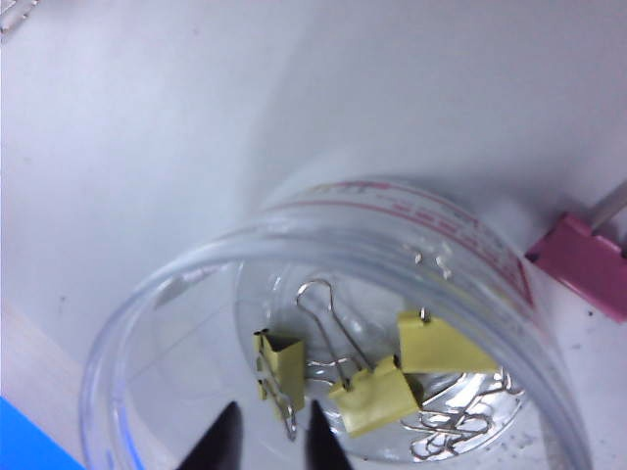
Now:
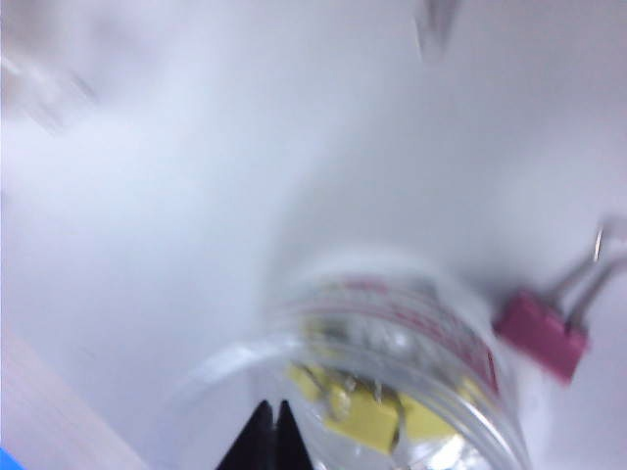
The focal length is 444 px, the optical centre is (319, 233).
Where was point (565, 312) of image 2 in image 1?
[620, 234]
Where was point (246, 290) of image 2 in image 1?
[230, 221]
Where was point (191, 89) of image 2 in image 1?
out of view
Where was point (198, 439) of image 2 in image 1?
[189, 389]
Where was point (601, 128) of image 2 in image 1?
out of view
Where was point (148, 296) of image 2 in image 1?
[122, 232]
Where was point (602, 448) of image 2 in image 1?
out of view
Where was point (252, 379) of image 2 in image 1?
[243, 323]
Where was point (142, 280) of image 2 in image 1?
[114, 214]
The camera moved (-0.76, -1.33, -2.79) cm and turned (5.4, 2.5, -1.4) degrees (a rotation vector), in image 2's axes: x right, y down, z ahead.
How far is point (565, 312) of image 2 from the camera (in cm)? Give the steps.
Match in image 1: (620, 234)
Lens distortion: small
With the camera's turn undone = (620, 234) rotated by (-5.4, -2.5, 1.4) degrees = (593, 282)
Disparity in y = 282 - 312 = -30 px
Pixels from centre = 282 - 233 = 49 px
Depth = (focal length * move down - pixels from centre * move ahead) / disparity = (444 * (-1.33) - 49 * (-2.79)) / (-30) = (-590.52 - (-136.71)) / (-30) = -453.81 / (-30) = 15.1 cm
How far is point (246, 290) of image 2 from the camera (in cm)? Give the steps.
Match in image 1: (230, 221)
Lens distortion: small
With the camera's turn undone = (230, 221) rotated by (-5.4, -2.5, 1.4) degrees = (209, 261)
Disparity in x = 209 - 246 = -37 px
Pixels from centre = 209 - 319 = -110 px
Depth = (focal length * move right - pixels from centre * move ahead) / disparity = (444 * (-0.76) - (-110) * (-2.79)) / (-37) = (-337.44 - 306.9) / (-37) = -644.34 / (-37) = 17.4 cm
